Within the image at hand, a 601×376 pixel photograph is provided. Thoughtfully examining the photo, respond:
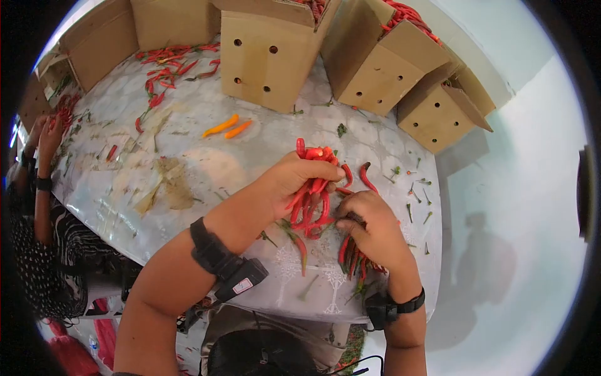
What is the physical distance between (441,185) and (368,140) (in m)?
0.625

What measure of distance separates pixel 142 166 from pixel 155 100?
144 millimetres

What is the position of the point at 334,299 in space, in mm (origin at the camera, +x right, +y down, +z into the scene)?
(53, 163, 264)

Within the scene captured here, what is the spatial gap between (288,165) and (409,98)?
0.371 meters

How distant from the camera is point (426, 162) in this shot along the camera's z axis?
439 millimetres

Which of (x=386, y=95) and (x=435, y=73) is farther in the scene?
(x=386, y=95)

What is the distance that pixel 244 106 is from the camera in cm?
33.7

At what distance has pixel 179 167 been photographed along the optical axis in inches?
10.07

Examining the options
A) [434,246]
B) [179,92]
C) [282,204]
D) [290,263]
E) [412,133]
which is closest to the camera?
[282,204]

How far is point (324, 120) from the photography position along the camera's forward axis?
1.240 ft

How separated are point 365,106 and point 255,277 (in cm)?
42.8

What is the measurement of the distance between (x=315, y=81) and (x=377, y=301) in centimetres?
48.1

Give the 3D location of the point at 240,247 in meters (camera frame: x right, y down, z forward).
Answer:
(-0.069, 0.062, 0.209)

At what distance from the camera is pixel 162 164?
25.2 centimetres

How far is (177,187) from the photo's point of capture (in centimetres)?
24.3

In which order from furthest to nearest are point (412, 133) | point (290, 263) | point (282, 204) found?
1. point (412, 133)
2. point (290, 263)
3. point (282, 204)

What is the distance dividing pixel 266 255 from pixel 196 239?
4.24 inches

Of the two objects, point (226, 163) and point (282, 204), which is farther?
point (226, 163)

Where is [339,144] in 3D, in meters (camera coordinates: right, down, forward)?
(0.077, -0.097, 0.364)

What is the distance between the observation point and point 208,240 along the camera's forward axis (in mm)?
185

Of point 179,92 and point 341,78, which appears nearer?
point 179,92

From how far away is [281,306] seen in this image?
24.2cm

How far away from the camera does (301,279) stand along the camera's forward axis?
0.857 feet
